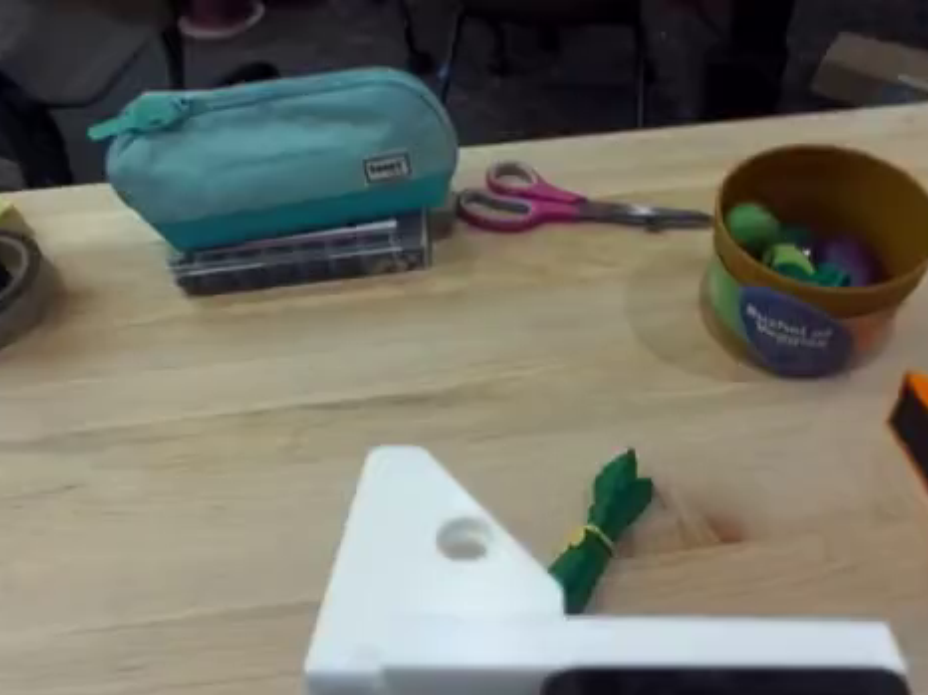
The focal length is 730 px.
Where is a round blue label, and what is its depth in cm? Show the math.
Position in the image: (799, 341)
Edge pixels: (741, 315), (845, 362)
Size in the image = √((845 − 741)² + (362 − 315)²) = 114 px
True size ≈ 7.3 cm
Distance from the camera = focal length × true size / size in the image = 730 × 7.3 / 114 = 46.7 cm
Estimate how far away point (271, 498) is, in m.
0.46
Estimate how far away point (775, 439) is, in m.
0.47
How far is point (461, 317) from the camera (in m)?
0.55
